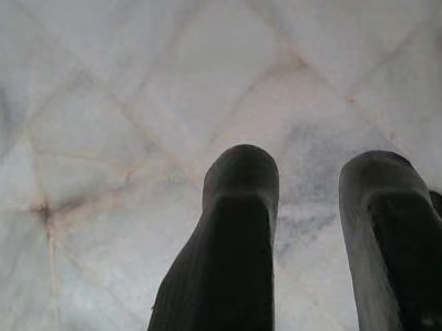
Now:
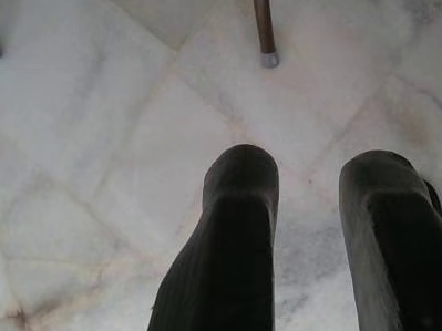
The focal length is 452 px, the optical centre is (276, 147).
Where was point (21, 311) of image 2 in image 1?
[46, 206]
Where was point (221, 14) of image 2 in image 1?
out of view
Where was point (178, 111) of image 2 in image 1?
[227, 20]
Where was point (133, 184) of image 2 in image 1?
[173, 88]
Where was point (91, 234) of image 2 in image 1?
[125, 134]
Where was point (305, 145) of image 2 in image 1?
[350, 64]
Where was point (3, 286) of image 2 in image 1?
[31, 179]
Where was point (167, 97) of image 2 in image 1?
[218, 5]
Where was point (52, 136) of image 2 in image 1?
[97, 34]
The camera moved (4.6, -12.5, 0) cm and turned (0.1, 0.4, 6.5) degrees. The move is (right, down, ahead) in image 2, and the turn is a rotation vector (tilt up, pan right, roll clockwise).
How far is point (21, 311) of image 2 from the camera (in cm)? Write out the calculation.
In image 1: (46, 206)
Lens distortion: small
Corrected for the turn = (46, 206) rotated by (-0.1, -0.4, -6.5) degrees = (50, 233)
Parallax in y = 233 - 311 = -78 px
Pixels from centre = 233 - 147 = 86 px
Depth = (focal length * move down - pixels from centre * move ahead) / parallax = (452 * (-12.5) - 86 * 0) / (-78) = (-5650 - 0) / (-78) = -5650 / (-78) = 72.4 cm
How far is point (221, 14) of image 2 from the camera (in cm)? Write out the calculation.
In image 1: out of view, so can't triangulate
Depth ≈ 65.9 cm
